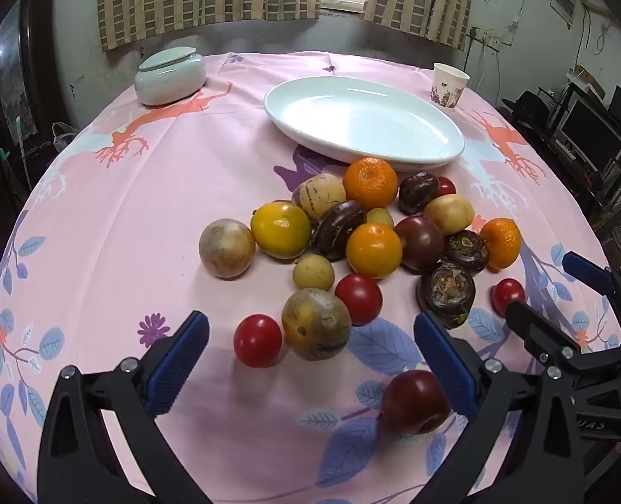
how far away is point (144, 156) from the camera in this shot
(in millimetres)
Approximately 238 mm.

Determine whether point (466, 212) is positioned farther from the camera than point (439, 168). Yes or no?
No.

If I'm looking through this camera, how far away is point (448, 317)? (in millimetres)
Approximately 148 mm.

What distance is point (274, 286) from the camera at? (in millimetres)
Approximately 171 mm.

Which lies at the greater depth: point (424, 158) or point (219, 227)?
Point (424, 158).

